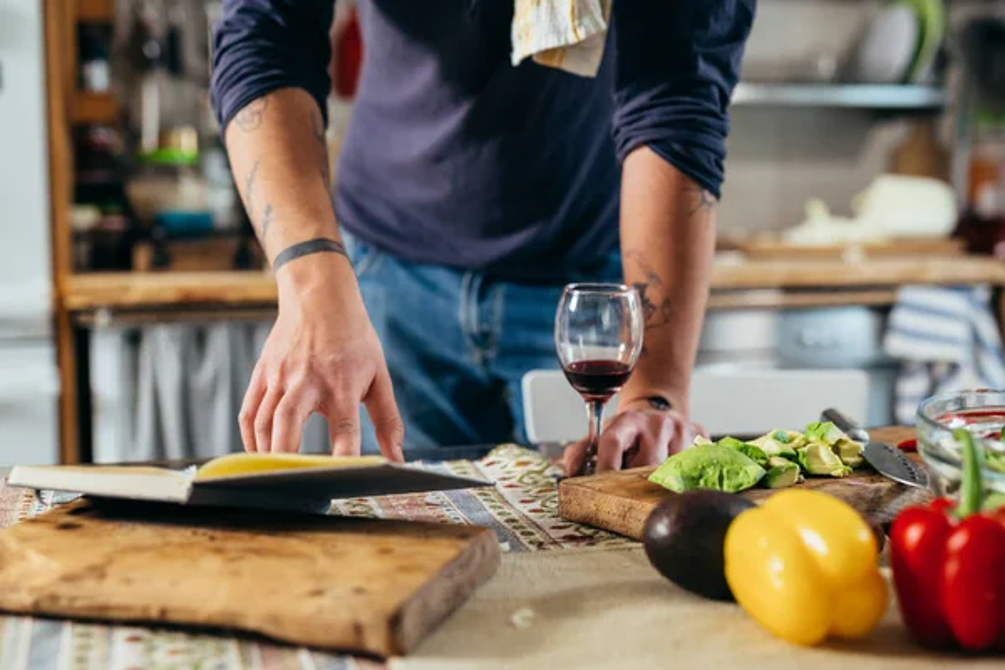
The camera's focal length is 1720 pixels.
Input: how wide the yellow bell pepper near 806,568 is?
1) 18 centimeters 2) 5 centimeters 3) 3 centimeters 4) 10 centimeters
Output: 4
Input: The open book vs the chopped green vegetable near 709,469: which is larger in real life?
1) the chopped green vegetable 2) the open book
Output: 2
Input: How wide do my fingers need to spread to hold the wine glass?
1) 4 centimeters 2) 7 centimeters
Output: 2
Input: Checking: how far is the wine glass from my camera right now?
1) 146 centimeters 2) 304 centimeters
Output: 1
